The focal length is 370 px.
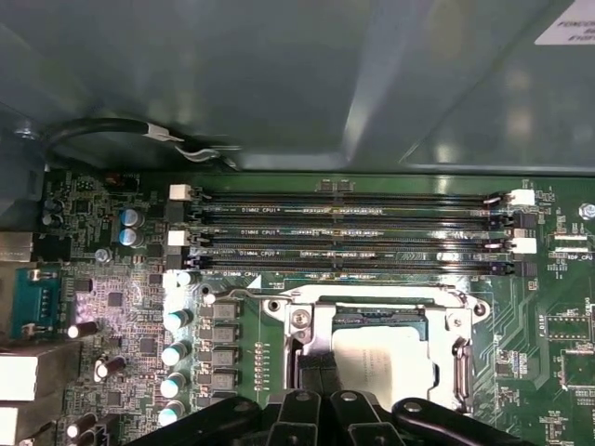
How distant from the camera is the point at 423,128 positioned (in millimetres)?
124

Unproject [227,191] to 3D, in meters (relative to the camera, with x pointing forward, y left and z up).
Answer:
(0.175, 0.032, 0.017)

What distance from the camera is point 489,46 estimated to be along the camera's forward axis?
0.251ft

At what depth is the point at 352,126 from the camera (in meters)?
0.126

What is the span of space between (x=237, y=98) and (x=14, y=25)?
52 millimetres

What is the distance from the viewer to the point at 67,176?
178 millimetres

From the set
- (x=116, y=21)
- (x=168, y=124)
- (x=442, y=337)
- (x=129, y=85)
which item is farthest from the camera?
(x=442, y=337)

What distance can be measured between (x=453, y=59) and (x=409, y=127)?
42 mm

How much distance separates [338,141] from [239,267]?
7.3 cm

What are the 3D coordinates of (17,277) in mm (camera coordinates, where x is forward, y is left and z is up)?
(162, 124, -23)

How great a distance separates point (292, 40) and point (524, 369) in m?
0.172

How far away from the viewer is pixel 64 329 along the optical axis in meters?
0.171

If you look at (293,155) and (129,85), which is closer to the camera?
(129,85)

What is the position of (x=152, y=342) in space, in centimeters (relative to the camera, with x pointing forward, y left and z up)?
(16.9, 6.6, -5.3)

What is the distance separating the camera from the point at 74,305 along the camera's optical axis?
0.173 m

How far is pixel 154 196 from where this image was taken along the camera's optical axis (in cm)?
17.7

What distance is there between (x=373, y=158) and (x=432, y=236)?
0.047 metres

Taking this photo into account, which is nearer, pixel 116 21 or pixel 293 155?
pixel 116 21

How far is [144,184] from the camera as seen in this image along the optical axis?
6.99 inches

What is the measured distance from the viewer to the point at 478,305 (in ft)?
0.552

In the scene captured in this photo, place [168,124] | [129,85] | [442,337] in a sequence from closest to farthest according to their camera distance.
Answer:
[129,85] < [168,124] < [442,337]

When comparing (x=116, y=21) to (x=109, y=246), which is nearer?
(x=116, y=21)

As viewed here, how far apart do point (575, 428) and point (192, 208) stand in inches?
7.74
